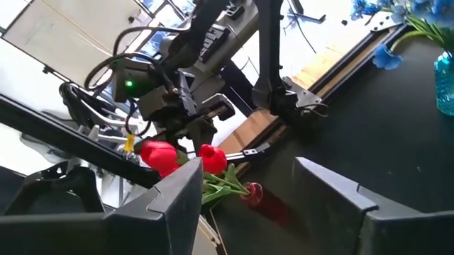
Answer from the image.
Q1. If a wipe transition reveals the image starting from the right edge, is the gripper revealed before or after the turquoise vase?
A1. after

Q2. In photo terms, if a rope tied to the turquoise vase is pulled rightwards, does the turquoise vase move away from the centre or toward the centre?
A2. away from the centre

